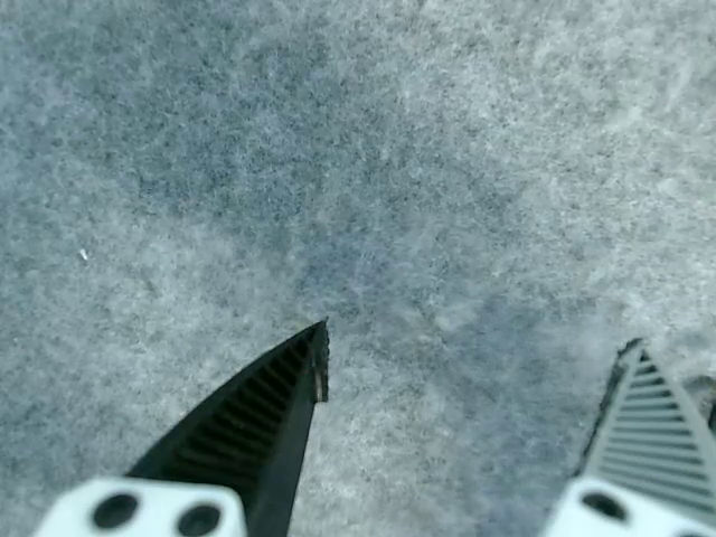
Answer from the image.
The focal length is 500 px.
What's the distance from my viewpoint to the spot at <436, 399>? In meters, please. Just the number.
0.184
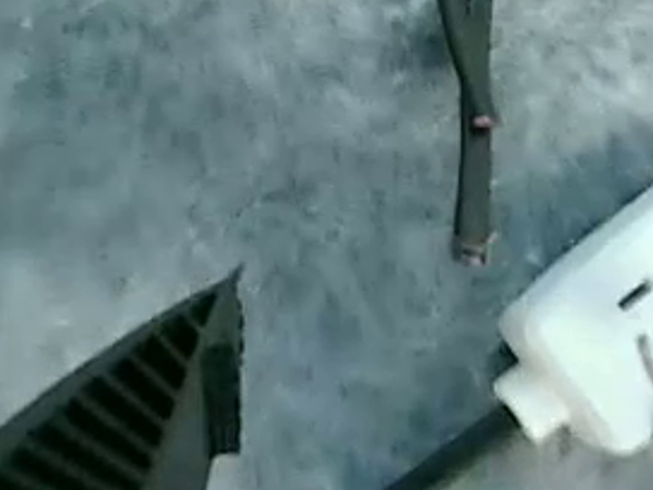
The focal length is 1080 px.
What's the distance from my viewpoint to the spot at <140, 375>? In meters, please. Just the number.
0.119
